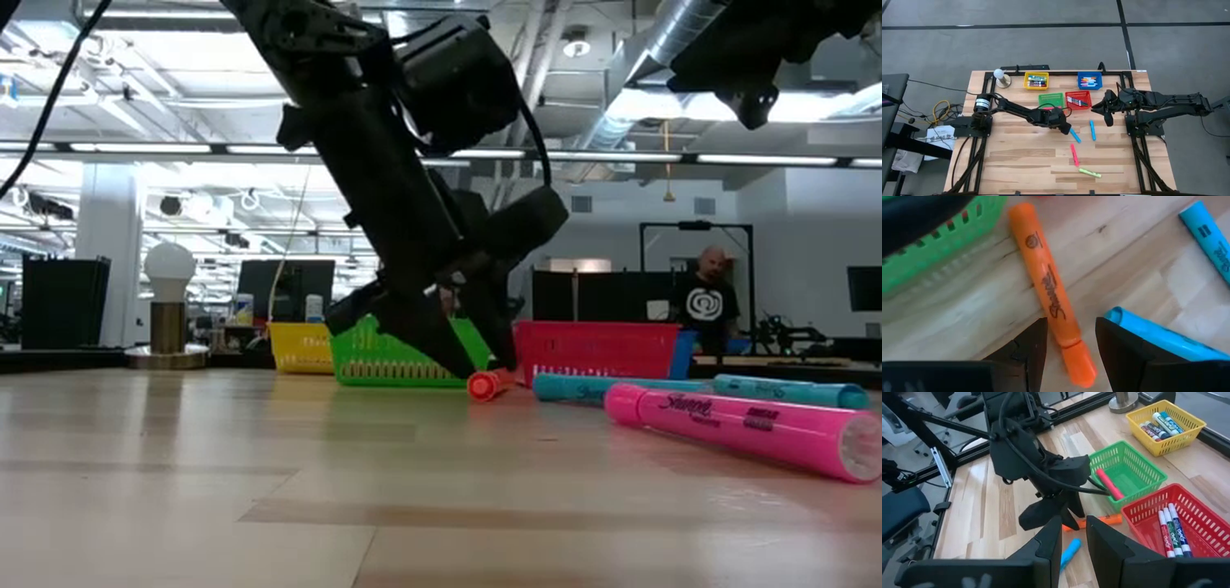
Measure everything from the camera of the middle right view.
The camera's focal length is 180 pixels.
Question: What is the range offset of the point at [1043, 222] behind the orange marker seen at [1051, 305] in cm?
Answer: 2.3 cm

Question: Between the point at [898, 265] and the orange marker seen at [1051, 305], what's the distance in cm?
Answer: 7.5 cm

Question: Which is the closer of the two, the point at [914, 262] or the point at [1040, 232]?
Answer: the point at [914, 262]

